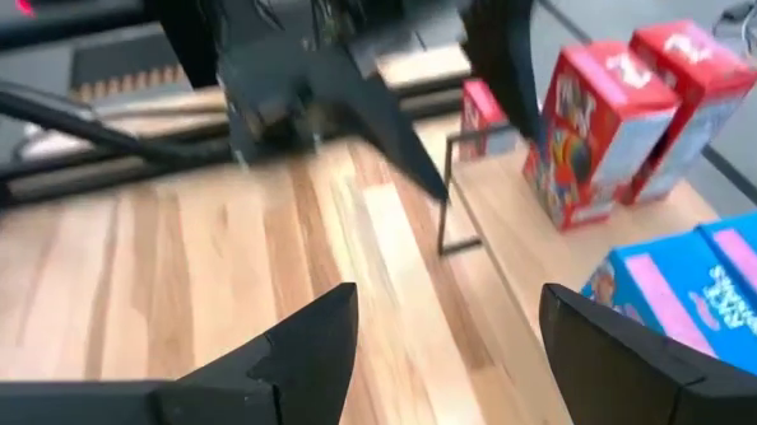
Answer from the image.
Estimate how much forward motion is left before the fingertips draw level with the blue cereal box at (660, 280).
The forward distance from the fingertips along the gripper's axis to the blue cereal box at (660, 280) is 6.2 centimeters.
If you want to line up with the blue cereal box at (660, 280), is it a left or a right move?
In the photo, the blue cereal box at (660, 280) is found to the right of the gripper.
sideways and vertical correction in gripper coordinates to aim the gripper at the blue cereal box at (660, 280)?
To line the gripper up with the blue cereal box at (660, 280) in its own frame, it should move 9.5 centimeters to the right and 2.5 centimeters down.
